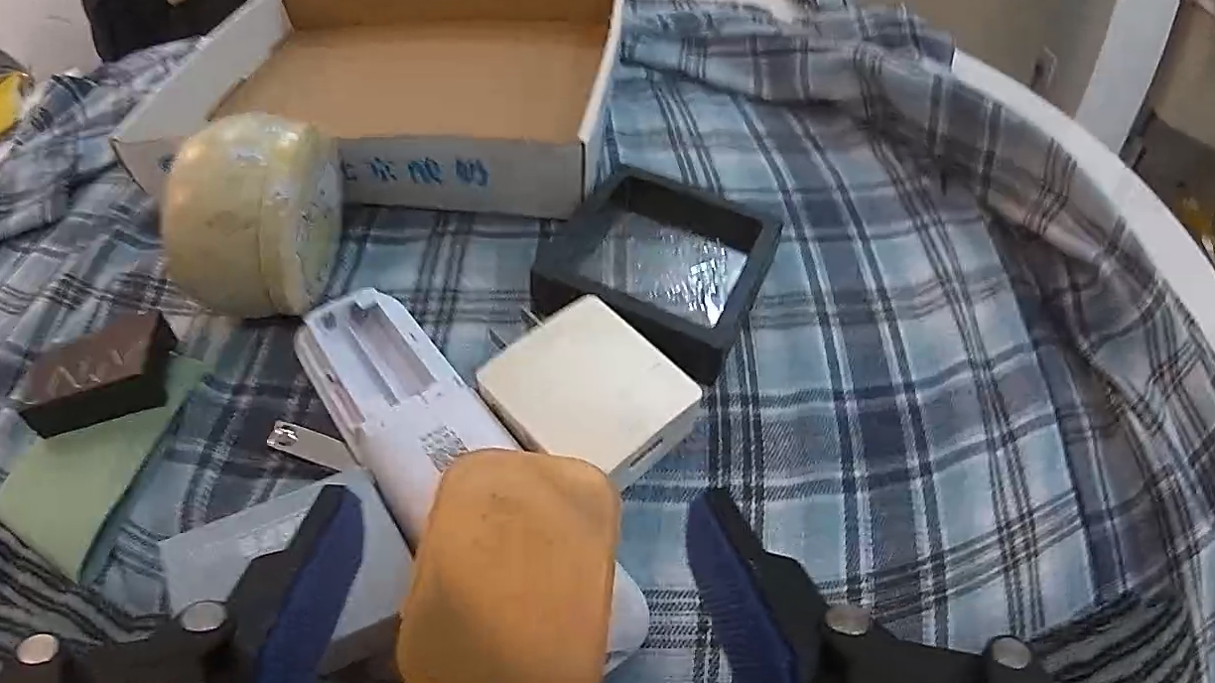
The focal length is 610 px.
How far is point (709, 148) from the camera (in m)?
0.265
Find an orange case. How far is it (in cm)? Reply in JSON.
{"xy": [512, 589], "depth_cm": 11.7}
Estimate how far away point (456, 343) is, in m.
0.207
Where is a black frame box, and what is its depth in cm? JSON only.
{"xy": [661, 261], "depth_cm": 22.1}
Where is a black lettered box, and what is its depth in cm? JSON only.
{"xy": [100, 370], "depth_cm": 18.4}
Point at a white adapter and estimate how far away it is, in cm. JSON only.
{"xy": [587, 390], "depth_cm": 16.6}
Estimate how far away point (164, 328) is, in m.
0.204
